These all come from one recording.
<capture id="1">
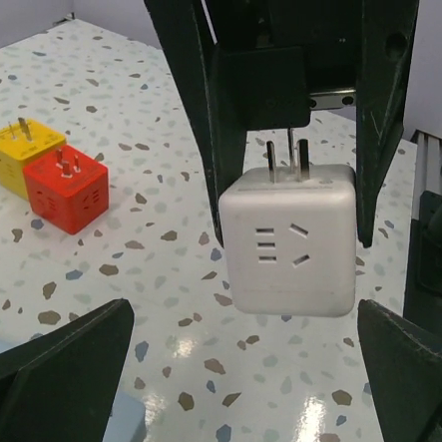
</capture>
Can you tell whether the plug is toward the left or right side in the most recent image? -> Right.
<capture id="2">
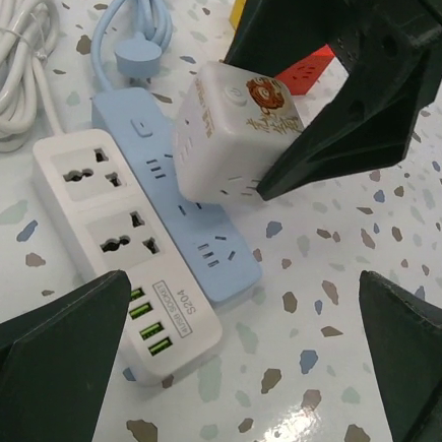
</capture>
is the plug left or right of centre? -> Left.
